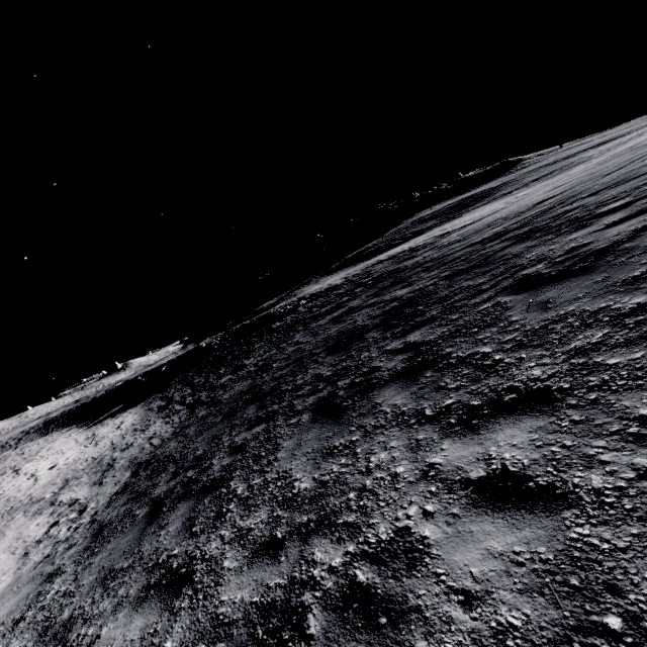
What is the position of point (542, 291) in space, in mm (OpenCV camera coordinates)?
(3282, -478, 4852)

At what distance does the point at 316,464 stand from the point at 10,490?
66.5ft

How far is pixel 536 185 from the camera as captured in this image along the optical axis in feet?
99.2

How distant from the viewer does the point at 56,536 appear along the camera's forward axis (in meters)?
9.02

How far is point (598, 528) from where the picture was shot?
1668 mm

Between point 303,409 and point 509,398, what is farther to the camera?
point 303,409

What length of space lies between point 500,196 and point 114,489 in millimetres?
43014

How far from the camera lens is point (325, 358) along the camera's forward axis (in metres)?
9.58

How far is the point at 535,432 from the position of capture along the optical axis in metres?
2.53

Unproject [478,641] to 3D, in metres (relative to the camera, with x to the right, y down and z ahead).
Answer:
(0.74, 1.51, 1.53)

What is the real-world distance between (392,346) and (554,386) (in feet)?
13.3

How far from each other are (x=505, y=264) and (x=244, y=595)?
7.61m

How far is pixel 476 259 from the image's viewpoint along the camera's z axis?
9.48 m

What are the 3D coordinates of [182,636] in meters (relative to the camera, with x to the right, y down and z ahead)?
(-1.21, 2.69, 2.78)

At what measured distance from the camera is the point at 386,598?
2.00 metres

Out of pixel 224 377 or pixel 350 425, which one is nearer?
pixel 350 425

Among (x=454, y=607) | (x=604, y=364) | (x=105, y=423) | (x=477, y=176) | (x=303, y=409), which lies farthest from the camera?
(x=477, y=176)

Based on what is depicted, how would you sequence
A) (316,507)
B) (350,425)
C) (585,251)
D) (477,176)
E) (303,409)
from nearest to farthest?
(316,507) < (350,425) < (585,251) < (303,409) < (477,176)

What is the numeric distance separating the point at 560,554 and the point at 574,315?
2.98 m

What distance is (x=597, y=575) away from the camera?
1494 mm

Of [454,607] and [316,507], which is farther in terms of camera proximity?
[316,507]

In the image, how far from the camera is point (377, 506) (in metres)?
2.81

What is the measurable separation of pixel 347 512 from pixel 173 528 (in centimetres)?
373
